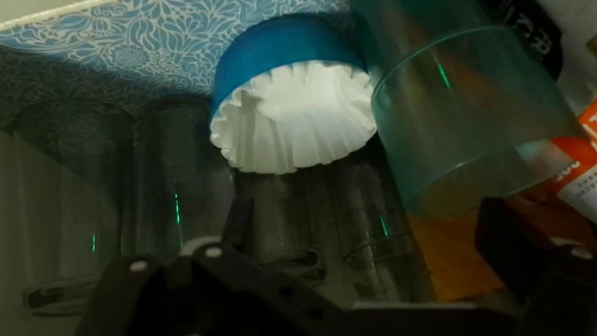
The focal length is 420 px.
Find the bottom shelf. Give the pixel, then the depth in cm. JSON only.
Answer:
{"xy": [106, 37], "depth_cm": 24.3}

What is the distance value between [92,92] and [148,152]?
5.5 centimetres

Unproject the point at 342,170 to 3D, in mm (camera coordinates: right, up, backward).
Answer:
(35, -2, -337)

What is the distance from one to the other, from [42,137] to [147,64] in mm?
108

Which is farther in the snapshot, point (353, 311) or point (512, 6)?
point (512, 6)

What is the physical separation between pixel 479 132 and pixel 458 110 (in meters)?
0.014

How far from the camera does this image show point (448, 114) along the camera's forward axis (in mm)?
193

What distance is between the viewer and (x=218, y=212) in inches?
10.90

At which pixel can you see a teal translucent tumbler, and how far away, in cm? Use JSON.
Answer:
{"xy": [465, 99], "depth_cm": 19.1}

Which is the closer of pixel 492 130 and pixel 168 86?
pixel 492 130

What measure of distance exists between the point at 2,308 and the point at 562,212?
332 millimetres

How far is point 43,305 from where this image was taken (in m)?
0.255

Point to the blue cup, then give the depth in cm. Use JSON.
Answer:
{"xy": [283, 47], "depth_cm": 24.1}

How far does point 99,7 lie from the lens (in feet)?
0.733

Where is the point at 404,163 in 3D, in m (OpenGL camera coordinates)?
(0.052, 0.002, -0.208)

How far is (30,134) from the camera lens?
0.301m

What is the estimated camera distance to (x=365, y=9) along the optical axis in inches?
9.53

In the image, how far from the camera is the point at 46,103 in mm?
281

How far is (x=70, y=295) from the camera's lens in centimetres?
25.9
